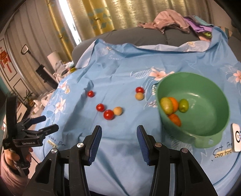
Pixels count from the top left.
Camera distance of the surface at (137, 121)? 23.7 cm
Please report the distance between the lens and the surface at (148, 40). 48.7 cm
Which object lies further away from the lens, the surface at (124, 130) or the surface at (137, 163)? The surface at (124, 130)
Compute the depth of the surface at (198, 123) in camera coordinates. 17.4 cm
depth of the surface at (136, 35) 49.5 cm
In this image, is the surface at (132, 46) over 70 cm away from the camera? No
